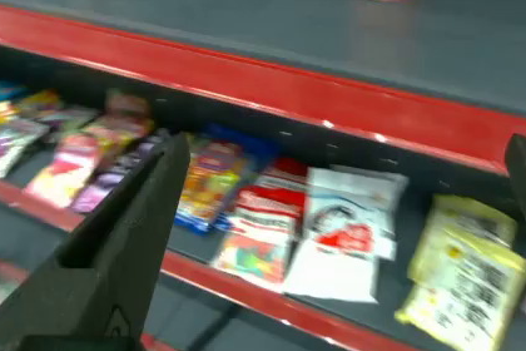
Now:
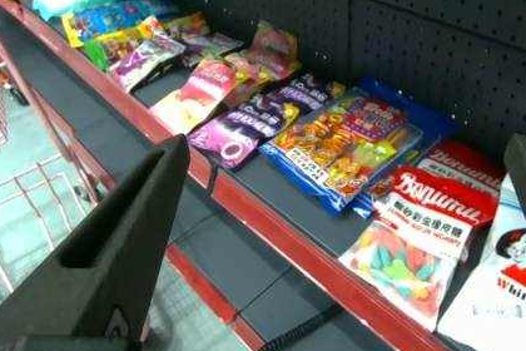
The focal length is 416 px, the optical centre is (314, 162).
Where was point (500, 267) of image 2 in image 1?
[315, 239]
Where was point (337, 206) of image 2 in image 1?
[203, 228]
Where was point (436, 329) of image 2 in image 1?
[284, 291]
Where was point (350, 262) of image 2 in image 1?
[218, 264]
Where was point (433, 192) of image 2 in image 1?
[265, 200]
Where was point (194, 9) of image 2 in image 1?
[43, 84]
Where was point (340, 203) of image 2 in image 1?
[206, 226]
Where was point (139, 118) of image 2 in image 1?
[17, 199]
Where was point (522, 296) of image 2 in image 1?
[329, 253]
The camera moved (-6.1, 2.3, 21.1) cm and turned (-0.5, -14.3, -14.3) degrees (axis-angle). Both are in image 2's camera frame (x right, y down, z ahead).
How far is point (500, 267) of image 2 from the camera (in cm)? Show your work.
Same point in image 1: (315, 239)
Lens distortion: small
Without the rotation = (315, 239) rotated by (0.5, 14.3, 14.3) degrees = (400, 248)
Parallax in x = 400 - 500 = -100 px
Pixels from centre = 400 - 314 = 86 px
Depth = (focal length * move right - pixels from centre * move ahead) / parallax = (416 * (-6.1) - 86 * 21.1) / (-100) = (-2537.6 - 1814.6) / (-100) = -4352.2 / (-100) = 43.5 cm
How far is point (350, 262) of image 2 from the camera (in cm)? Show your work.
Same point in image 1: (218, 264)
Lens distortion: small
Without the rotation = (218, 264) rotated by (0.5, 14.3, 14.3) degrees = (302, 244)
Parallax in x = 302 - 350 = -48 px
Pixels from centre = 302 - 314 = -12 px
Depth = (focal length * move right - pixels from centre * move ahead) / parallax = (416 * (-6.1) - (-12) * 21.1) / (-48) = (-2537.6 - (-253.2)) / (-48) = -2284.4 / (-48) = 47.6 cm
